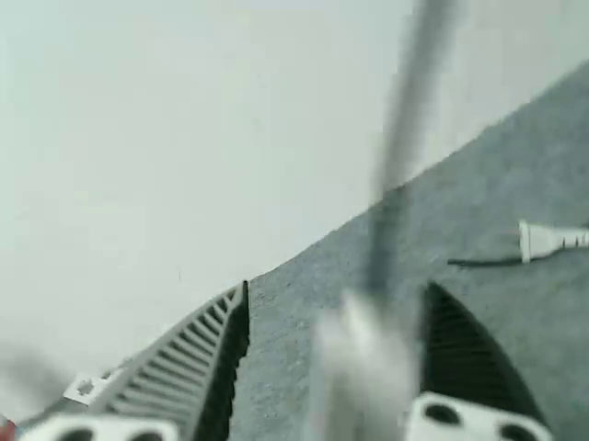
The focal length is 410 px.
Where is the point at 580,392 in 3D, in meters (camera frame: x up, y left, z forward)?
(-0.084, -0.139, 0.201)

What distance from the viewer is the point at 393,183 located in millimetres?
461

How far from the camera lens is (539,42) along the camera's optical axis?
1.382 ft

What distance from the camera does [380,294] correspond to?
34.8 centimetres

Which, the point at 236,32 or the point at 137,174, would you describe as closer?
the point at 236,32

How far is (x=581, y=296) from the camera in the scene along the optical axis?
0.240 metres

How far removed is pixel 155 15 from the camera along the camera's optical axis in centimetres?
36.3

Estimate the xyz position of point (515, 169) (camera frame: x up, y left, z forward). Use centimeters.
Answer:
(4.6, -19.7, 36.9)

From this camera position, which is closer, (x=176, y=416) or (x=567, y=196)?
(x=176, y=416)

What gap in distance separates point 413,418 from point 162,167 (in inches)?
15.32

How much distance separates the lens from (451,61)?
16.43 inches

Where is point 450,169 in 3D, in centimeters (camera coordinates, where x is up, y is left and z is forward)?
(5.4, -16.5, 43.7)

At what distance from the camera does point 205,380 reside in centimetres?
8.4

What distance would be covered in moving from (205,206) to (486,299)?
0.284m

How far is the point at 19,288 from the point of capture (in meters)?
0.451

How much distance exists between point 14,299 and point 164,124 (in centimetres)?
26.0

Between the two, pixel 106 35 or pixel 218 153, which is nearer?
pixel 106 35

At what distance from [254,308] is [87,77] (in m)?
0.278

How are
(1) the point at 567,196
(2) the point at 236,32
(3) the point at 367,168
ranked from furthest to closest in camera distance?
1. (3) the point at 367,168
2. (2) the point at 236,32
3. (1) the point at 567,196

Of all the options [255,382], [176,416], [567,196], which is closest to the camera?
[176,416]

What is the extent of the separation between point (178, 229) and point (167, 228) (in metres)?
0.011

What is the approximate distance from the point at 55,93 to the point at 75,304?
0.753 ft

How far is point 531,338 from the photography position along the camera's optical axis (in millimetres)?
239
